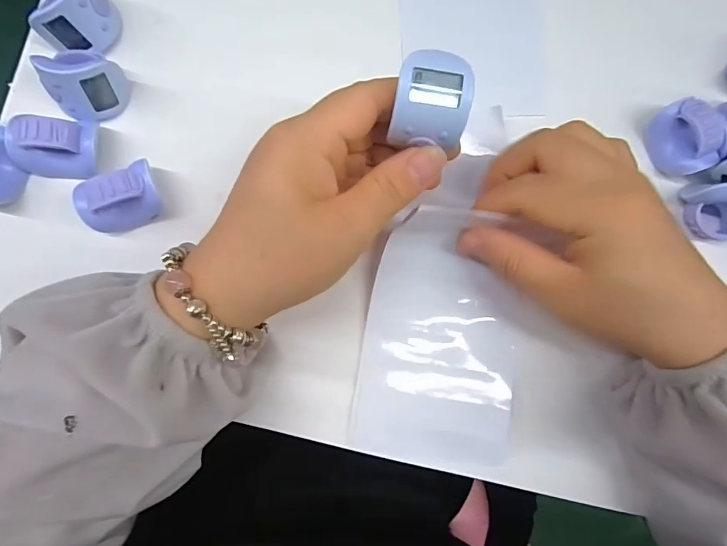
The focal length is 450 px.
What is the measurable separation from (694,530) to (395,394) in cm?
15.8

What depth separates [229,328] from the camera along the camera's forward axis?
0.606 ft

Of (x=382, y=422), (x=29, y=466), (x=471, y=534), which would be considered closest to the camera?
(x=29, y=466)

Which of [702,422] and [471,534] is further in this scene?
[471,534]

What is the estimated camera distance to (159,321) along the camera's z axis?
0.178m

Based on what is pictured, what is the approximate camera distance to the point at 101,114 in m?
0.238

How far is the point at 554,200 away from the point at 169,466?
0.207 metres

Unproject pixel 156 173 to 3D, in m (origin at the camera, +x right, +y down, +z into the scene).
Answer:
(-0.113, -0.054, 0.243)

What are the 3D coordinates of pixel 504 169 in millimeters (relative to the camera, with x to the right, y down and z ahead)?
(69, -51, 221)

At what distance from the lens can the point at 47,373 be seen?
0.170 metres

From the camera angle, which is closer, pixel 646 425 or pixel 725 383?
pixel 725 383

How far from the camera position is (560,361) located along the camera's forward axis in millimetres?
248

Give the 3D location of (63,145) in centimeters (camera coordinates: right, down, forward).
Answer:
(-14.8, -6.3, 21.9)

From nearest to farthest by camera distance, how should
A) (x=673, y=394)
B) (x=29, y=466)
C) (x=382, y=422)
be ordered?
(x=29, y=466) → (x=673, y=394) → (x=382, y=422)

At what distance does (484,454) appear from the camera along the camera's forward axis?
247 mm

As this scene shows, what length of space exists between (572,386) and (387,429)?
105 mm

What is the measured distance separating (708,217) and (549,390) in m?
0.149

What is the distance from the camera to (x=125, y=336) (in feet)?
0.563

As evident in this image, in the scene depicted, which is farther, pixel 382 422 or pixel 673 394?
pixel 382 422

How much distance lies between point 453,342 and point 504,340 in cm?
2.9

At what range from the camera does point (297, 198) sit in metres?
0.171

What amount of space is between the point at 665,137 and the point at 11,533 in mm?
374

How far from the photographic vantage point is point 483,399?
254mm
